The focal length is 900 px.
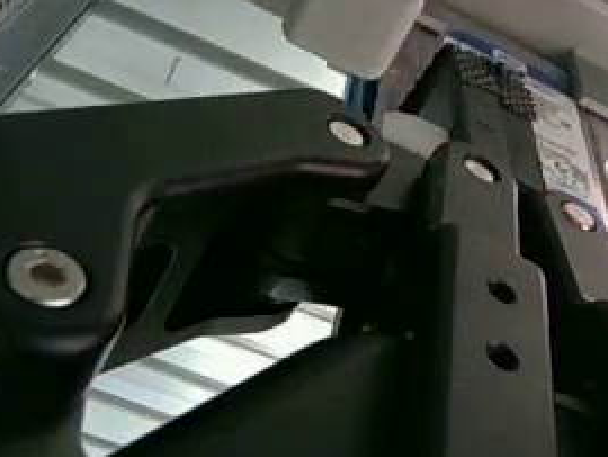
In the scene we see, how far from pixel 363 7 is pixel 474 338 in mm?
151

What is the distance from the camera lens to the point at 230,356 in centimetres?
50.7

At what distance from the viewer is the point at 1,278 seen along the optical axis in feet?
0.240

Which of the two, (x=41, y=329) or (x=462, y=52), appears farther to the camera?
(x=462, y=52)

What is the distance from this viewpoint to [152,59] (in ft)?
1.327

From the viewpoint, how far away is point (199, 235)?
0.103 m

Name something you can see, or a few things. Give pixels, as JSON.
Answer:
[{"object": "disk", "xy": [568, 133]}]

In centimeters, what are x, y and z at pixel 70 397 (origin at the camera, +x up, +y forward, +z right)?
(-1.3, 7.5, -1.8)

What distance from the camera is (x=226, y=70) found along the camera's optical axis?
40.3cm

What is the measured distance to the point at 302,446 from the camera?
0.245 feet

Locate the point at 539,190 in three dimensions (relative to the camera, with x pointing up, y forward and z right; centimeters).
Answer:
(0.6, 12.9, 3.5)

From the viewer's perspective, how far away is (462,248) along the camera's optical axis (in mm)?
98

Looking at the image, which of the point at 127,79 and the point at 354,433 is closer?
the point at 354,433

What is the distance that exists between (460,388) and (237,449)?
0.019m

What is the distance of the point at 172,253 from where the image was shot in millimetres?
100

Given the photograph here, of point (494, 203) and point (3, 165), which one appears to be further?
point (494, 203)

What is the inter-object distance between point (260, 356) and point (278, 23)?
19.8 cm
